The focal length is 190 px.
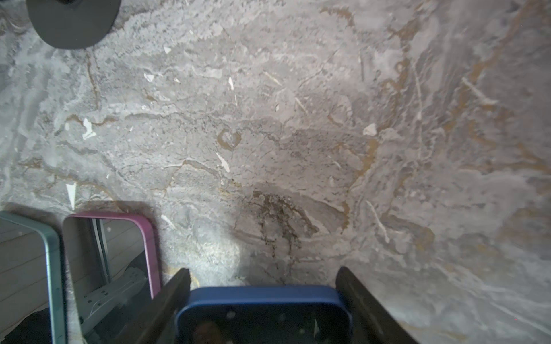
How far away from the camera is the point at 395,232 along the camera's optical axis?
9.8cm

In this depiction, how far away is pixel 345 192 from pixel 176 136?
0.338 feet

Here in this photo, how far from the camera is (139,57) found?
120 millimetres

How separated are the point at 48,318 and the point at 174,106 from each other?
0.192m

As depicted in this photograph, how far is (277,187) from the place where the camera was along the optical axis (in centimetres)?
10.9

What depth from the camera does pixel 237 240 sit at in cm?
11.8

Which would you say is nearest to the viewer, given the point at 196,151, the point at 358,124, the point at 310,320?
the point at 310,320

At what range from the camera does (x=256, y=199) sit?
0.113 metres

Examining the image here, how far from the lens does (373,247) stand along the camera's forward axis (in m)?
0.101

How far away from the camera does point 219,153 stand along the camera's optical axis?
115 mm

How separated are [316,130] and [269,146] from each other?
0.026 m

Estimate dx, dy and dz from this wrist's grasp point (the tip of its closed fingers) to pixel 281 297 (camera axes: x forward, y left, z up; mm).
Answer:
(-20, -9, 4)

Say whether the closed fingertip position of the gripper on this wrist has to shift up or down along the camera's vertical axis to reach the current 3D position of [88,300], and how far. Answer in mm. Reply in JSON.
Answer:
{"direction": "down", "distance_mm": 40}

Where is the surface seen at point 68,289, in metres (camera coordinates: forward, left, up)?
(0.157, 0.158, -0.093)

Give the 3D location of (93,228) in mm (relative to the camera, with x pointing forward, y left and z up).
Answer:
(130, 113, -38)

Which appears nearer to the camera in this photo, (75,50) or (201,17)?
(201,17)

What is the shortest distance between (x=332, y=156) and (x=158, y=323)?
97 mm

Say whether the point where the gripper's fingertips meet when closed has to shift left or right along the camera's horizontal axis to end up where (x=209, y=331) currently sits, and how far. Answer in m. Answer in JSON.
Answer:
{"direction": "left", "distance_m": 0.020}

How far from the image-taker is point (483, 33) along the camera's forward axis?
3.23 inches

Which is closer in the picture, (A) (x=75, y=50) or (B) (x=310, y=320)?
(B) (x=310, y=320)

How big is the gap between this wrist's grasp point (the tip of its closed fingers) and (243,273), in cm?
2.9

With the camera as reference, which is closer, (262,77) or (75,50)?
(262,77)

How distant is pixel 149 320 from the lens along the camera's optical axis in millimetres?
63

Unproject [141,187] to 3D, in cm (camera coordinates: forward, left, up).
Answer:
(13.0, 8.1, -1.2)

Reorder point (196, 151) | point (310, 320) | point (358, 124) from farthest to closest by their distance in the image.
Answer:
point (196, 151) > point (358, 124) > point (310, 320)

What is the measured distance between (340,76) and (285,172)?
0.053 metres

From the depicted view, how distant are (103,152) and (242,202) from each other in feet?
0.344
